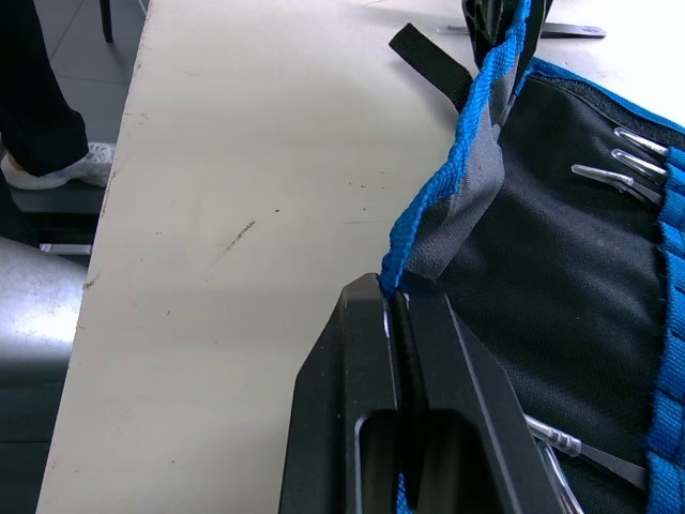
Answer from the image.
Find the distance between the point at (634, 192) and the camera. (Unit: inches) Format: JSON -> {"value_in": 6.5}
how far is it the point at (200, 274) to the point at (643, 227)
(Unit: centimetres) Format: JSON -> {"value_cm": 16.1}
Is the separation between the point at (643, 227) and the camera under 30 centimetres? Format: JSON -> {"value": true}
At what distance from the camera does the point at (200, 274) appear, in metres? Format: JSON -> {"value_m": 0.124}
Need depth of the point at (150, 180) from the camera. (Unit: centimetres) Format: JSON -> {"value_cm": 14.0}
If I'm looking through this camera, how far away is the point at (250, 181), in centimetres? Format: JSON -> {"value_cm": 14.5}
